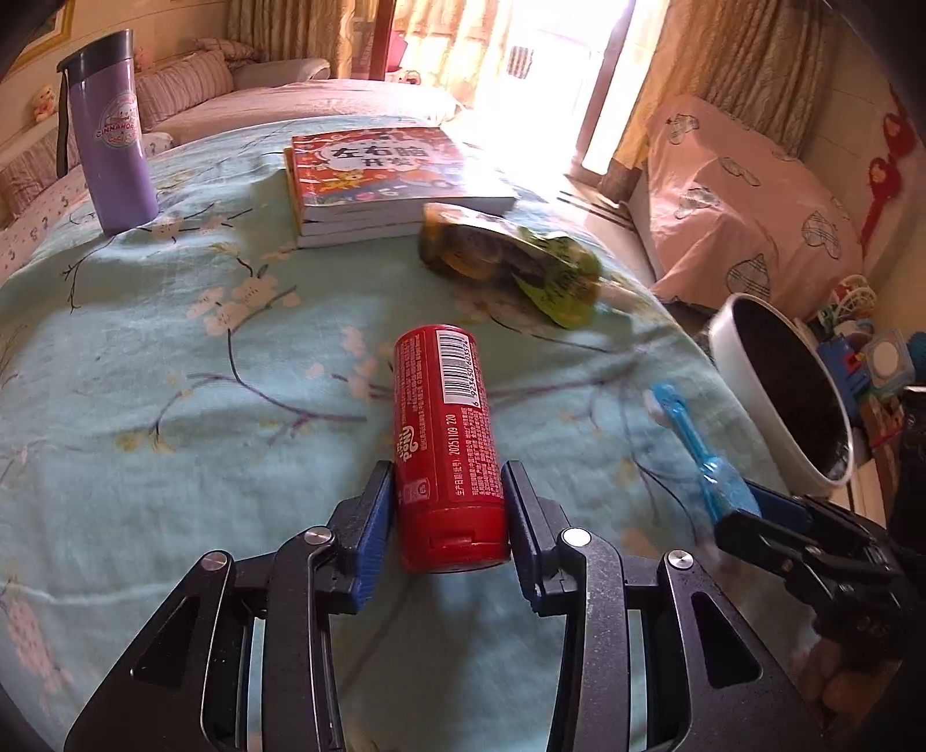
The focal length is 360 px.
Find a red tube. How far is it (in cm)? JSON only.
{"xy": [451, 505], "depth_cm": 9.5}
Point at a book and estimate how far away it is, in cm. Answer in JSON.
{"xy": [371, 173], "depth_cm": 23.0}
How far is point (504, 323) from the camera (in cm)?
19.6
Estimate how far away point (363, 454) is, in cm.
13.8
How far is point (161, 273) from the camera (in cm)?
17.5
